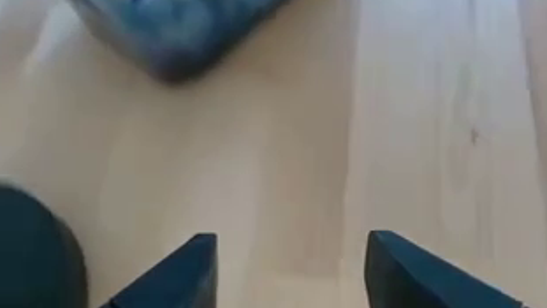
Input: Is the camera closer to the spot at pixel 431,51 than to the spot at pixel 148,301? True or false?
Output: False
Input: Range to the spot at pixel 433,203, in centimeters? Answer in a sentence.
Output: The spot at pixel 433,203 has a depth from the camera of 30.1 centimetres.
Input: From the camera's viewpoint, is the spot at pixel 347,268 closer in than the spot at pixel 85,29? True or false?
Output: True
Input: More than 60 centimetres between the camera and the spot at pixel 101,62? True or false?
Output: False
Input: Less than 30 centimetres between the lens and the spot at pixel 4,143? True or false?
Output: False
